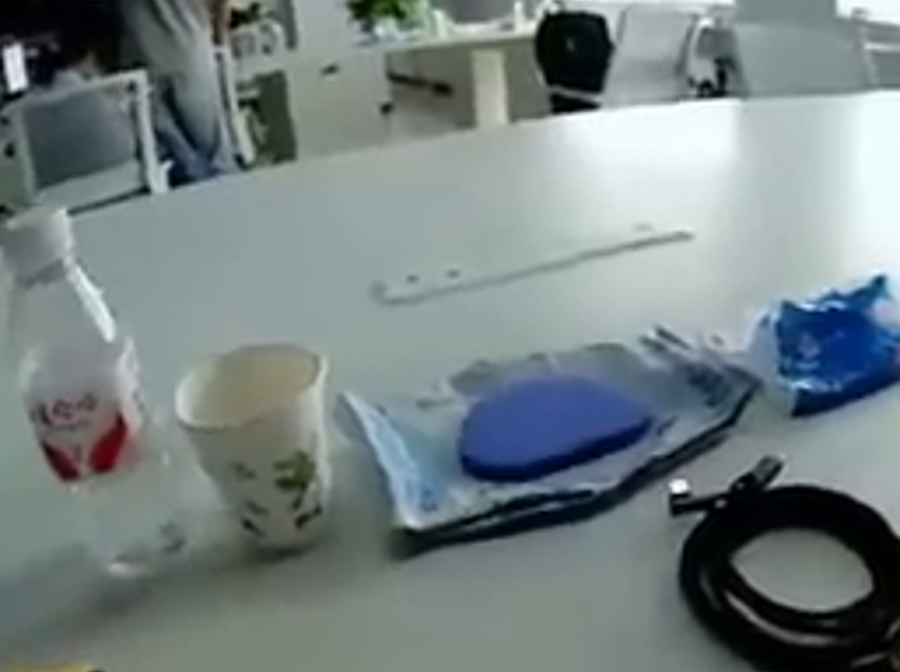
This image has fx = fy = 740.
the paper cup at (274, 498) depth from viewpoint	32.0 cm
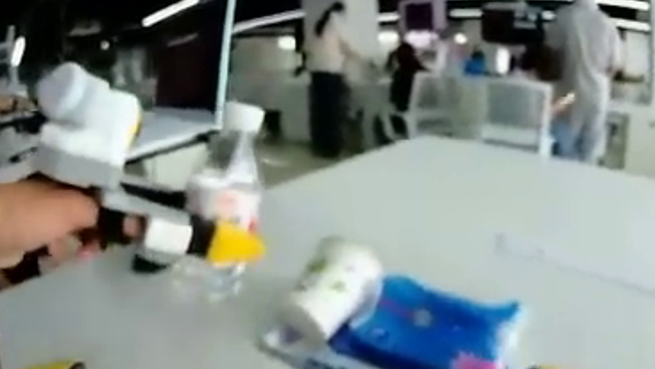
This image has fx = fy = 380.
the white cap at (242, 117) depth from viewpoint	28.9 cm
